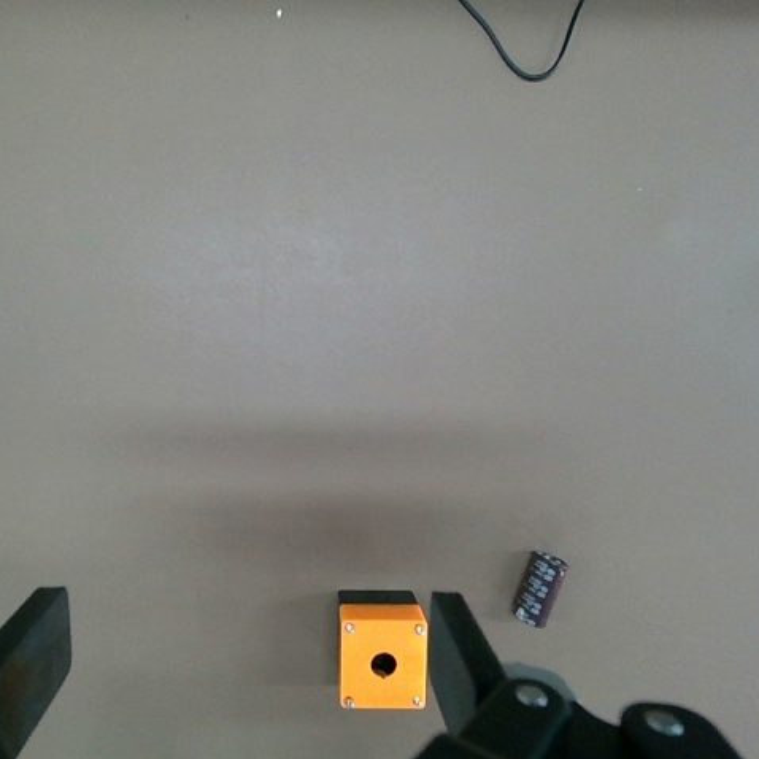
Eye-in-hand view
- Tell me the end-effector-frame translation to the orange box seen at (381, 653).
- 3.4 inches right, 8.1 inches down and 12.9 inches forward
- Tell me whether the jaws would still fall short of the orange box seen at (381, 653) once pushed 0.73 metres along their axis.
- nope
